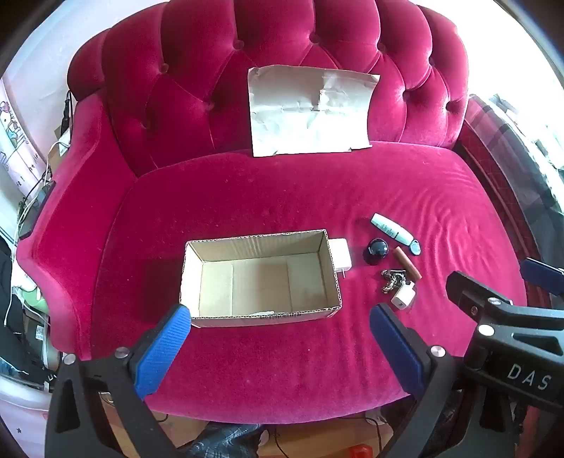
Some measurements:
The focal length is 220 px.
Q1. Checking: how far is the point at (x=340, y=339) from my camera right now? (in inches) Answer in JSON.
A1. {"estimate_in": 11.8}

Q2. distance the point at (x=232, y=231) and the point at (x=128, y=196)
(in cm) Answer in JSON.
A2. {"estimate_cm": 34.7}

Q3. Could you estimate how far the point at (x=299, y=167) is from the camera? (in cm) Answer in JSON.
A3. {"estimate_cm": 47.5}

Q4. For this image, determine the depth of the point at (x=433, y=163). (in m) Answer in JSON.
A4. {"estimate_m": 0.479}

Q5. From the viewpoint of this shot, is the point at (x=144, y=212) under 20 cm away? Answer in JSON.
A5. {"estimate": false}

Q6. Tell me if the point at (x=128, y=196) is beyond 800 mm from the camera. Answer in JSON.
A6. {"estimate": false}

